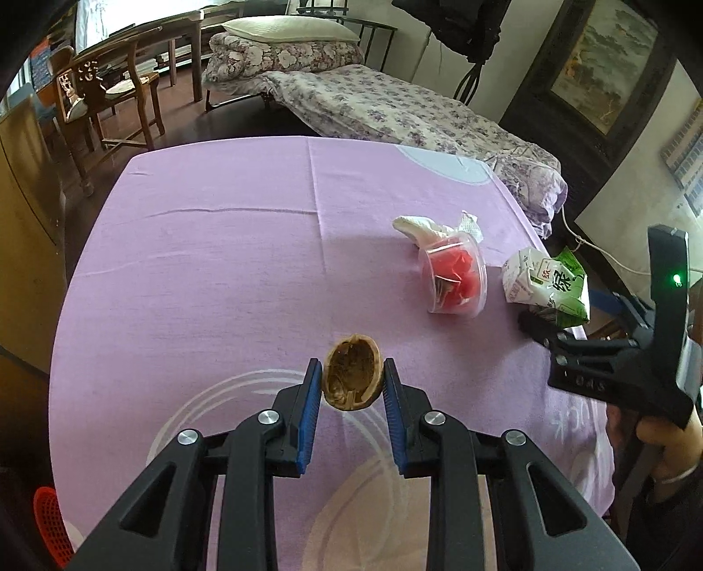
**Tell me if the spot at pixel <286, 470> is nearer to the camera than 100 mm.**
yes

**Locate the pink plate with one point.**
no pink plate visible

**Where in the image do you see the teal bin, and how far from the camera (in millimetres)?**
not in frame

